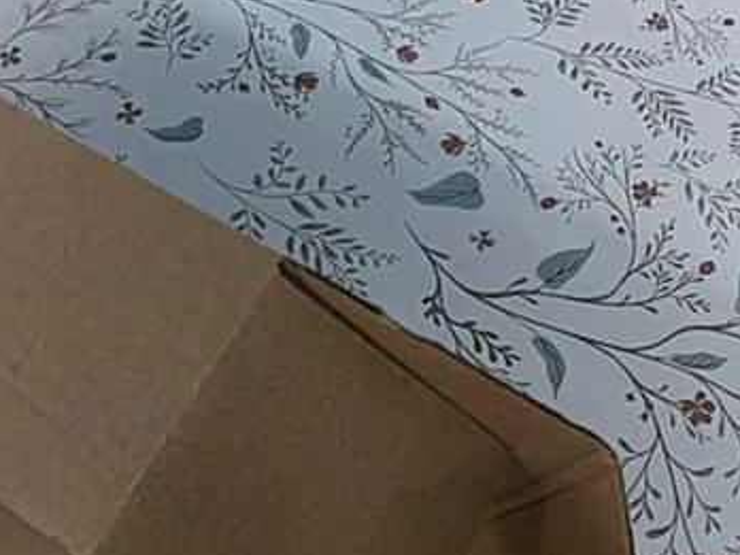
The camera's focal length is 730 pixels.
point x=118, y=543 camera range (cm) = 10.1
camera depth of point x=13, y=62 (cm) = 34.0
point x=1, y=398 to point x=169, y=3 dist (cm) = 30.5
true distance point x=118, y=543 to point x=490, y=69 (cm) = 30.7
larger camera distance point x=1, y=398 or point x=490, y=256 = point x=490, y=256
